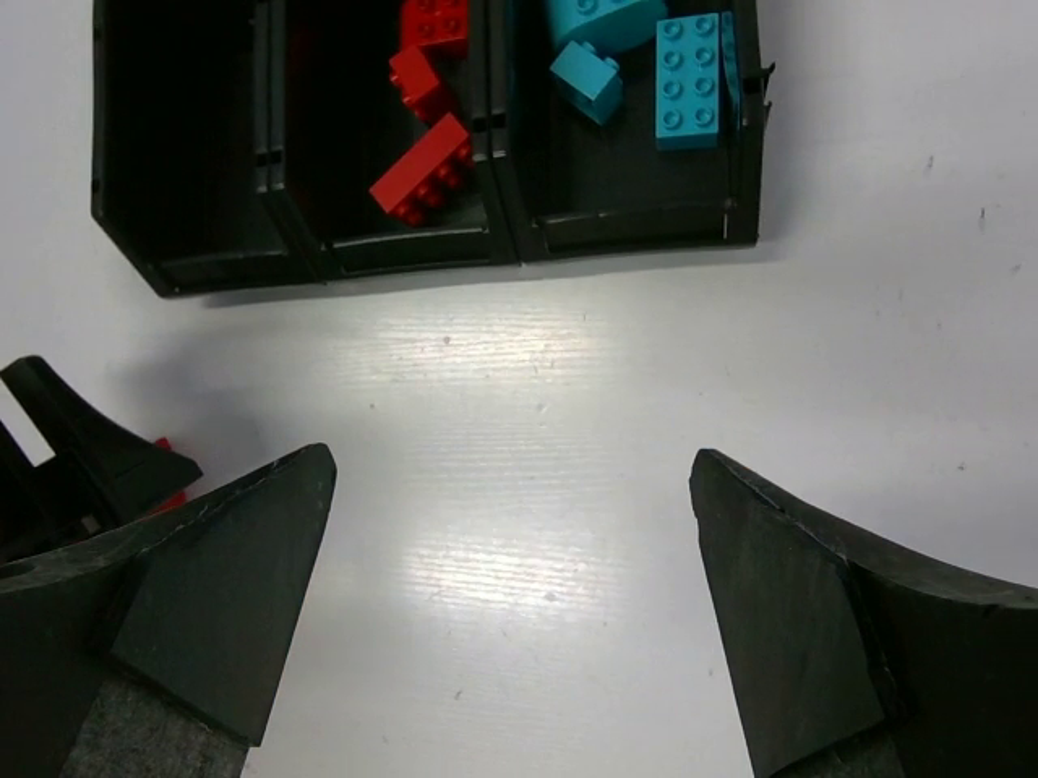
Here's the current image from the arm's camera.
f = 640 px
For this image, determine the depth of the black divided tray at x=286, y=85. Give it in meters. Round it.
About 0.33 meters.
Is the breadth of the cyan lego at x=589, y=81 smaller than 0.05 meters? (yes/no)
Yes.
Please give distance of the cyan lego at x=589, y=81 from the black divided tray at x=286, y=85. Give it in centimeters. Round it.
About 16 centimeters.
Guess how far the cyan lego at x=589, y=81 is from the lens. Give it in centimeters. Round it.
About 33 centimeters.
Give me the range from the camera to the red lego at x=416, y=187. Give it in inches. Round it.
About 14 inches.
